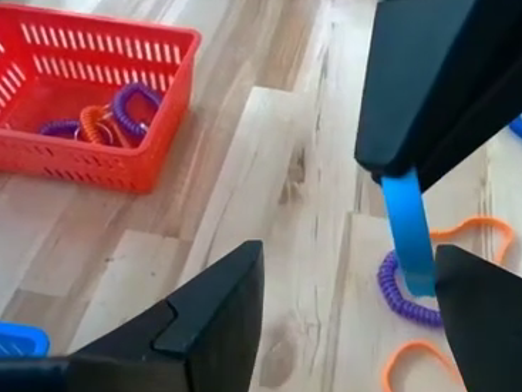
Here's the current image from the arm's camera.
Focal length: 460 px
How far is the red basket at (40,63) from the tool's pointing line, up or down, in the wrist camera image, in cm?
up: 2.8

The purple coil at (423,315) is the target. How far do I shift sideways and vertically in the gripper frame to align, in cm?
right: 5.3 / down: 9.6

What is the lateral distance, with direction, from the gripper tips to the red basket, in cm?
left: 21.2

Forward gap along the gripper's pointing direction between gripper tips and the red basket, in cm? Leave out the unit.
25.9

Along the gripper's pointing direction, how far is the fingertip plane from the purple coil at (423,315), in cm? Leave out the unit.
11.9

